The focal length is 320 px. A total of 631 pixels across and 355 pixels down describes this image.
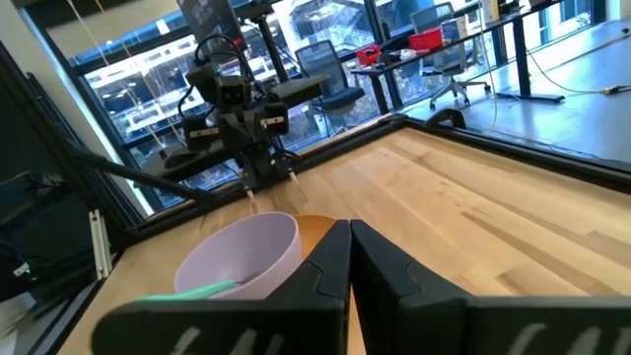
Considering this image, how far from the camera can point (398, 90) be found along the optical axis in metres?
3.648

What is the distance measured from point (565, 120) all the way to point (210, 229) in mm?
3010

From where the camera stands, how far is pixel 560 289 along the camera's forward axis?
11.13 inches

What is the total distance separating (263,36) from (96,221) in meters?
1.192

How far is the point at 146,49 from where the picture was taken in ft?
10.992

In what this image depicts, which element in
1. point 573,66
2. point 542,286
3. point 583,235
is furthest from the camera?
point 573,66

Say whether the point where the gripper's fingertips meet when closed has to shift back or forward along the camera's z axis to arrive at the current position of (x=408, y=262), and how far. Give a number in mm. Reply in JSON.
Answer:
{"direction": "back", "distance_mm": 35}

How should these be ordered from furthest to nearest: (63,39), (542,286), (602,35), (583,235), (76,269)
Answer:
1. (602,35)
2. (63,39)
3. (76,269)
4. (583,235)
5. (542,286)

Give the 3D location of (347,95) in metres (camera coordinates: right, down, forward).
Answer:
(0.292, -0.899, 3.453)

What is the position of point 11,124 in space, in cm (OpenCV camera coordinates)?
(-75.8, -13.2, 77.7)

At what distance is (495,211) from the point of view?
410 mm

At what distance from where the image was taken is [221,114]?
57.2cm

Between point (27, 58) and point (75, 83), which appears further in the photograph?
point (75, 83)

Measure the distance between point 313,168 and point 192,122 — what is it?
0.333m

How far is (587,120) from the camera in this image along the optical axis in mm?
2478

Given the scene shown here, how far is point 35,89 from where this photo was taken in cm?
63.8

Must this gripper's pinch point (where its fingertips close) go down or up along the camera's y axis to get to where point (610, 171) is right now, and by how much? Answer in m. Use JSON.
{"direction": "up", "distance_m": 0.027}

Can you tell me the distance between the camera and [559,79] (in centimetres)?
335.9

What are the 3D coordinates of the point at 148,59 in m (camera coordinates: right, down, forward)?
(-1.830, -1.264, 3.375)

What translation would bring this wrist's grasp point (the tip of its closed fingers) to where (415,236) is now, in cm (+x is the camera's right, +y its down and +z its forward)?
(11.5, 5.8, 31.3)

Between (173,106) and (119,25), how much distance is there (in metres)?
0.937

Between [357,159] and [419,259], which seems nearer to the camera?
[419,259]

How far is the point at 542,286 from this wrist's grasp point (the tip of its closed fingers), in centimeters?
27.8

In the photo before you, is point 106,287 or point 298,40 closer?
point 106,287

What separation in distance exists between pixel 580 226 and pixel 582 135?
8.489 ft

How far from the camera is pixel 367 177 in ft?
2.093

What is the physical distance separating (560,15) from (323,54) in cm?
324.8
